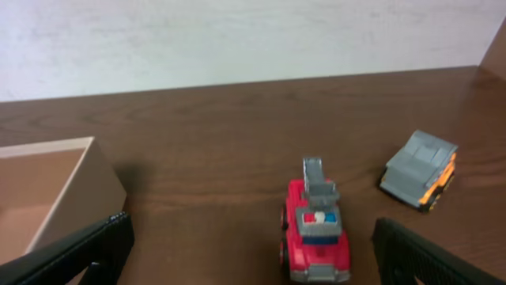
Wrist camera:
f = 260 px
[INFO] fingertip-to-red toy truck seen at [313, 246] lateral offset (cm; count right as positive): 5.6
[INFO] the red toy truck seen at [313, 246] forward offset from the jaw tips along the gripper's axis (cm): 9.9
[INFO] the wheeled yellow truck seen at [417, 176] along-axis offset from fingertips (cm): 15.7
